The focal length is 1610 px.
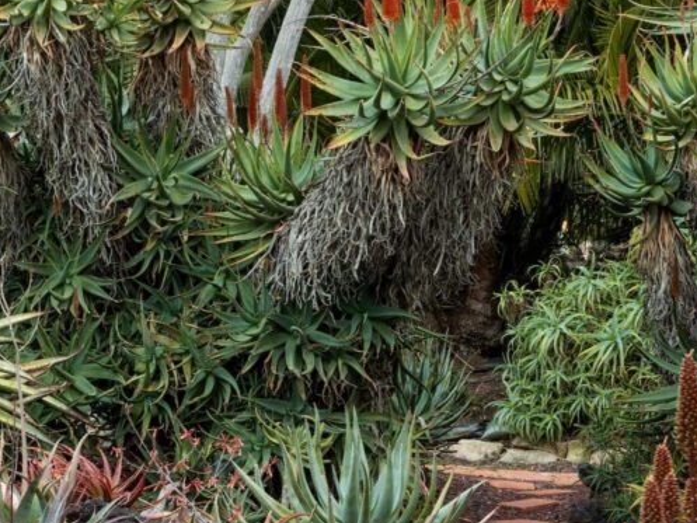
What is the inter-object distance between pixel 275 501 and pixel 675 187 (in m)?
2.97

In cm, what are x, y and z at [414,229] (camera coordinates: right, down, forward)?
(33, -16, 837)

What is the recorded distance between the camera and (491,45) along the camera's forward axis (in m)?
7.90

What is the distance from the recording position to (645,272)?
9035mm

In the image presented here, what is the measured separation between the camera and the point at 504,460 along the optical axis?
14.2 m

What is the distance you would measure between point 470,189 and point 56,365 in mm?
2315

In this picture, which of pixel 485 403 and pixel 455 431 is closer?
pixel 455 431

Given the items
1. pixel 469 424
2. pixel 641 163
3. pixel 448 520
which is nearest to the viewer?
pixel 448 520

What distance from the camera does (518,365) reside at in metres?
13.5

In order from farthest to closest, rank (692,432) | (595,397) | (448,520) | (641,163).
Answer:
(595,397) > (641,163) > (448,520) > (692,432)

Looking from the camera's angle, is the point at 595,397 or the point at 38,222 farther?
the point at 595,397

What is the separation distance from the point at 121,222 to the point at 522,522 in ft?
10.3

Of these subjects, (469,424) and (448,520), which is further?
(469,424)

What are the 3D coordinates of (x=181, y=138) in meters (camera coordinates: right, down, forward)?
(-0.91, -0.68, 8.81)

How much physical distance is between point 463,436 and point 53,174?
7.32 metres

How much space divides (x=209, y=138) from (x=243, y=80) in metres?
6.48

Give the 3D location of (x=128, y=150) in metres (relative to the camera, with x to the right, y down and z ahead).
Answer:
(-1.18, -0.60, 8.62)

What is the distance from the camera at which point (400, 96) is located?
25.6 feet

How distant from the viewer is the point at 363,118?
7880mm

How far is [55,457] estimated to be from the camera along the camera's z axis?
745 cm

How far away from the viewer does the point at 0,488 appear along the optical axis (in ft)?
19.2

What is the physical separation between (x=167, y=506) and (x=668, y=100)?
3.39 m

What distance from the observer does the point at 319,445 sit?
828 cm
